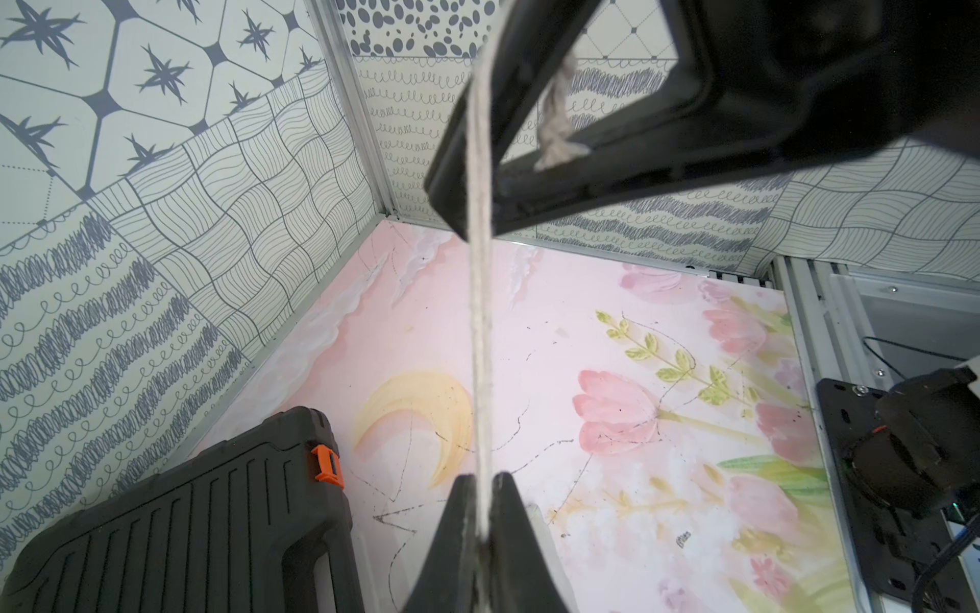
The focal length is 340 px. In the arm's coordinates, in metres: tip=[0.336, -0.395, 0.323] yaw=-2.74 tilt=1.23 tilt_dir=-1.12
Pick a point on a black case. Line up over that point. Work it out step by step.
Black case: pixel (212, 539)
Spot straight below the gripper: (533, 600)
Gap right in the image ≈ -0.275 m
Gap up in the image ≈ 0.036 m
Image right, in the arm's axes = (cos(yaw), sin(yaw)) = (cos(-2.74), sin(-2.74)) = (-0.920, -0.391)
Image up, in the arm's axes = (-sin(yaw), cos(yaw)) = (0.391, -0.920)
Move = gap right · image right + gap up · image up = -0.275 · (-0.920, -0.391) + 0.036 · (0.391, -0.920) = (0.267, 0.074) m
Target = tip + move = (0.336, -0.395) + (0.267, 0.074) = (0.603, -0.321) m
Length of the move = √(0.267² + 0.074²) = 0.277 m
Already lined up (within 0.02 m)? 0.277 ≥ 0.02, so no
